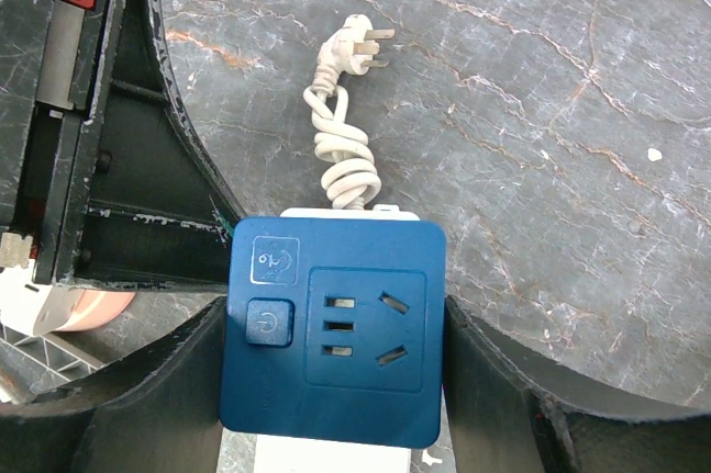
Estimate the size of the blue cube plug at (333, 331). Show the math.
True size ≈ 5.8 cm
Edge pixels: (329, 439), (339, 219)
Apparent size = √((339 − 329)² + (439 − 219)²) = 220 px
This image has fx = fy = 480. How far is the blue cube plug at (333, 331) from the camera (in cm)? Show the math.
Depth = focal length × true size ÷ apparent size = 480 × 5.8 ÷ 220 = 12.7 cm
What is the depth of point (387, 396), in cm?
12.1
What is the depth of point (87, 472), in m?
0.061
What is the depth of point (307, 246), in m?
0.130
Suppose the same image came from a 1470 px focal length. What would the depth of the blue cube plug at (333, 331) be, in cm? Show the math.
Depth = focal length × true size ÷ apparent size = 1470 × 5.8 ÷ 220 = 38.8 cm
